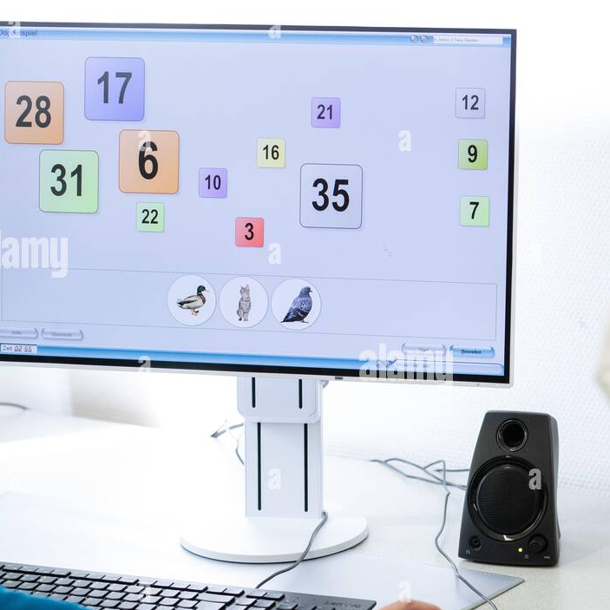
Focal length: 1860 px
Give the depth of the monitor stand at (x=278, y=483) relative to the camera. Use feet.
=> 6 feet.
